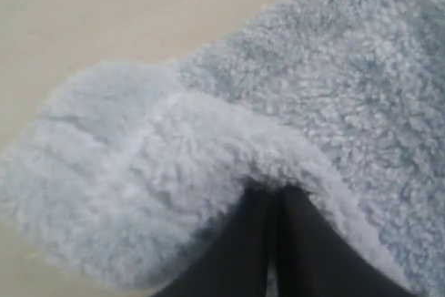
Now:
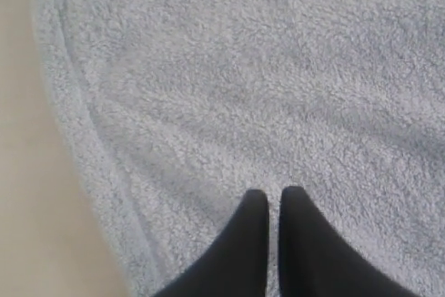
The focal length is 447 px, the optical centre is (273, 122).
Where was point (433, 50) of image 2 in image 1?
out of view
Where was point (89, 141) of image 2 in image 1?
out of view
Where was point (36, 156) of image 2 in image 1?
out of view
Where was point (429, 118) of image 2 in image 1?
out of view
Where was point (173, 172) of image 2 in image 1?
out of view
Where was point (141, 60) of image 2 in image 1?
out of view
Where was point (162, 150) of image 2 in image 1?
out of view
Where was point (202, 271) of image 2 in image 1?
on the gripper
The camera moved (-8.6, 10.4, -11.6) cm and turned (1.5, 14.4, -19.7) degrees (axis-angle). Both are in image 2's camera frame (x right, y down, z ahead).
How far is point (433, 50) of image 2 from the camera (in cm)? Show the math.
Match in image 1: out of view, so can't triangulate
Estimated depth ≈ 23.2 cm
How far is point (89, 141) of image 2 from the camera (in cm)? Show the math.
Match in image 1: out of view, so can't triangulate
Estimated depth ≈ 24.2 cm
